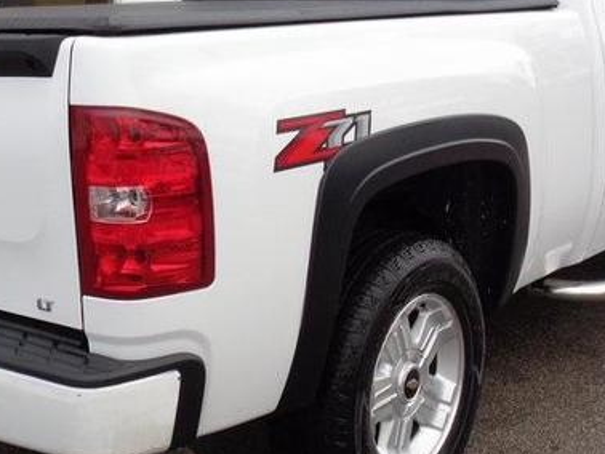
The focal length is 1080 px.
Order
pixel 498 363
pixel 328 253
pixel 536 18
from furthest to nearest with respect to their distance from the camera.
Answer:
pixel 498 363 > pixel 536 18 > pixel 328 253

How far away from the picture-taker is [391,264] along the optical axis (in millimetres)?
2931

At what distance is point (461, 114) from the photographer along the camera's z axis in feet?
9.95

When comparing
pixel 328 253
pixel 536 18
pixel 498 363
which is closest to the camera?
pixel 328 253

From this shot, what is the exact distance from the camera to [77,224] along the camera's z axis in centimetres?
222

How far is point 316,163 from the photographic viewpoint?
2543 millimetres

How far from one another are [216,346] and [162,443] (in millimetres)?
243

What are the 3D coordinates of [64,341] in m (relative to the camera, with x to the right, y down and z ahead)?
(-0.52, 0.25, 2.35)

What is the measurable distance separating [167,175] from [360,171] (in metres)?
0.60

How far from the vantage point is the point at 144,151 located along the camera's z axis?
7.20 ft

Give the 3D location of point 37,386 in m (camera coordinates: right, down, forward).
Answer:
(-0.56, 0.34, 2.23)

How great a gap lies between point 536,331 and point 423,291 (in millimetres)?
1984

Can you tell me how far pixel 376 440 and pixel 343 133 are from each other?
36.4 inches

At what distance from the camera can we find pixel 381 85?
275 centimetres

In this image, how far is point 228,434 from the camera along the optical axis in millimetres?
3823

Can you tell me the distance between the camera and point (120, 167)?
2188 millimetres

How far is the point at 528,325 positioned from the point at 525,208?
65.1 inches

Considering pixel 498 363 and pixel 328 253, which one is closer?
pixel 328 253

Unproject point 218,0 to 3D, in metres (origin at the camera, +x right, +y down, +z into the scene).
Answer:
(-0.35, -0.95, 4.47)

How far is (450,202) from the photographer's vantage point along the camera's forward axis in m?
3.42

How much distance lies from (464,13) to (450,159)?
50cm

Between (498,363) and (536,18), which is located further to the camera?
(498,363)
